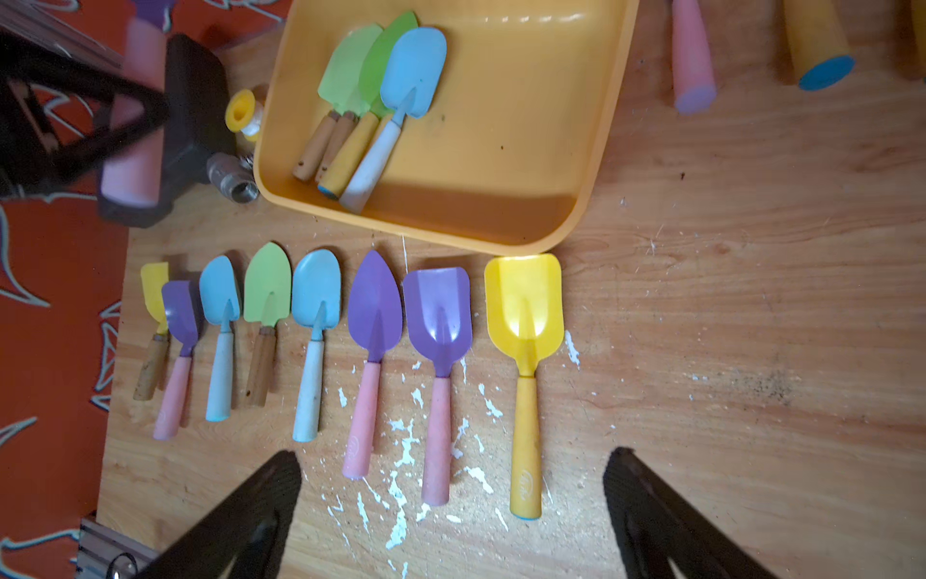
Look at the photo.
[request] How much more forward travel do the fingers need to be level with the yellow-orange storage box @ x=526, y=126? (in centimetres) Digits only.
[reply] 29.2
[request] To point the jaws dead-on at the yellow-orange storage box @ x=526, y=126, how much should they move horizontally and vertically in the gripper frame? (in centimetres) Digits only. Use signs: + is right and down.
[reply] (+7.0, -7.4)
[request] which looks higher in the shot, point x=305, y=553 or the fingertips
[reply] the fingertips
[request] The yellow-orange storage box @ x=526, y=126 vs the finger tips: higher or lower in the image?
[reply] higher
